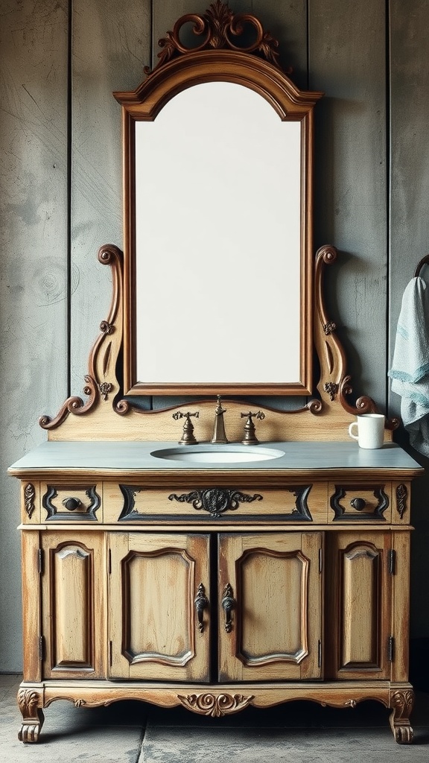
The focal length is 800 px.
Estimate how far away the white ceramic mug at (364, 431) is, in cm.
291.6
